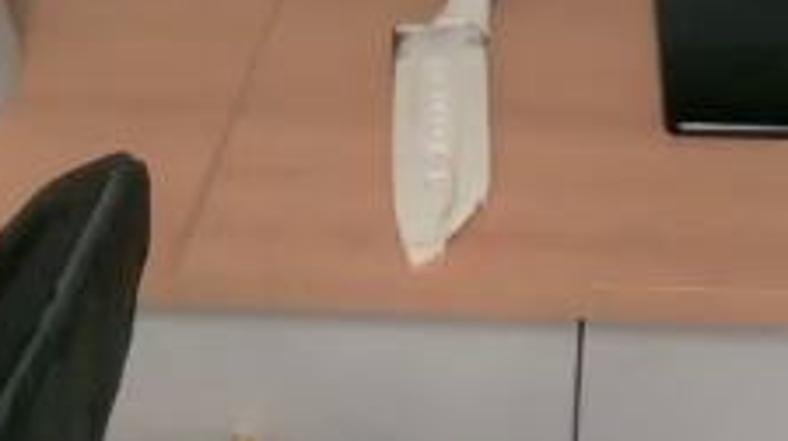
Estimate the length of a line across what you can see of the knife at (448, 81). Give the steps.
Real size ~ 4.3 cm
Endpoints: (395, 79), (489, 84)
Size in the image = sqrt((489 - 395)**2 + (84 - 79)**2) = 94 px
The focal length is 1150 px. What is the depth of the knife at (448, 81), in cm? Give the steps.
Distance = focal length * real size / size in the image = 1150 * 4.3 / 94 = 52.6 cm
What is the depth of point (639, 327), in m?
0.457
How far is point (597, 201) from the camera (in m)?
0.471
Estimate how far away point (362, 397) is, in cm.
50.4
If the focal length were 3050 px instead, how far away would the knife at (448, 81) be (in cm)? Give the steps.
Distance = focal length * real size / size in the image = 3050 * 4.3 / 94 = 139.5 cm
